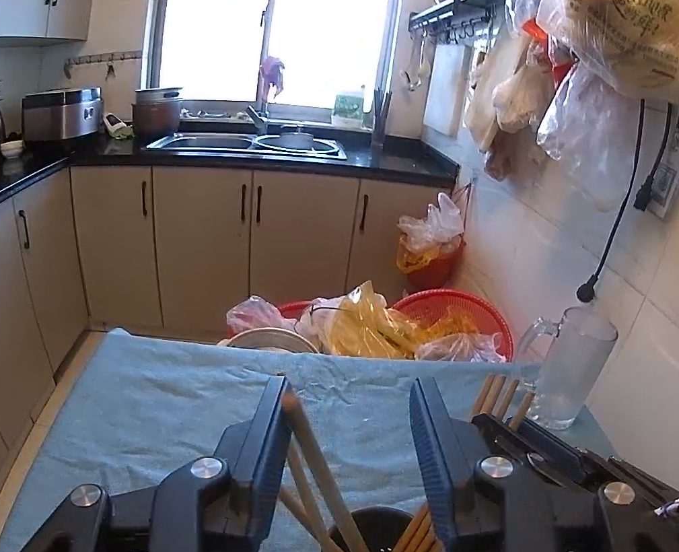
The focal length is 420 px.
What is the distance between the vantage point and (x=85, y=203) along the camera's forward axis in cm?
132.7

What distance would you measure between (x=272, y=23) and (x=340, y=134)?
0.636m

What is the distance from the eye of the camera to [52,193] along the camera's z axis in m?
1.164

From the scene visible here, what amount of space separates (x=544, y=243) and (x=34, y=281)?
1505mm

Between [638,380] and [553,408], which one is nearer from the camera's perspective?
[553,408]

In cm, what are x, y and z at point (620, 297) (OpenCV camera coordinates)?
(48.2, 3.6, 59.3)

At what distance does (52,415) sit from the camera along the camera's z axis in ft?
3.760

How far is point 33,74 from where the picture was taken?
1437 mm

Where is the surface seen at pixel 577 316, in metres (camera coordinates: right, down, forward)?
(0.298, 0.050, 0.457)

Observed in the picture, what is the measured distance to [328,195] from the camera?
4.604 ft

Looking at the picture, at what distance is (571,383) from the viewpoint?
450 millimetres

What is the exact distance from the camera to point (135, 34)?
59.78 inches

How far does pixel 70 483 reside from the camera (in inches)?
12.18

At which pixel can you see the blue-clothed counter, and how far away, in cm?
[167, 406], 43.6 cm

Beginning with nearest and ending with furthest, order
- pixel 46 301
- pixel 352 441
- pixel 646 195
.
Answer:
pixel 352 441, pixel 646 195, pixel 46 301

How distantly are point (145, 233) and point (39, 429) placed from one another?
81.7 cm

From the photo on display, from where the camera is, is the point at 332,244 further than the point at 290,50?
No

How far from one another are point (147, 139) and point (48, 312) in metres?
0.793
